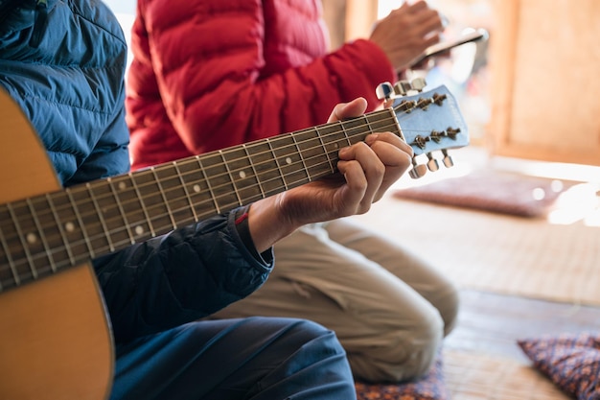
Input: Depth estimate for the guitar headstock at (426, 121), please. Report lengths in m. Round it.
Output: About 1.11 metres
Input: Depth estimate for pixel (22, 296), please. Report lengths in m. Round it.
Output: About 0.87 metres
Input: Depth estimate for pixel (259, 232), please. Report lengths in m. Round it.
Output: About 1.06 metres
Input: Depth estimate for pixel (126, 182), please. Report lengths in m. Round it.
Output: About 0.92 metres
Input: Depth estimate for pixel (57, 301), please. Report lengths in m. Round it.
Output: About 0.88 metres
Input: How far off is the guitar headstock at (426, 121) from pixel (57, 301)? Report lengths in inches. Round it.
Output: About 18 inches
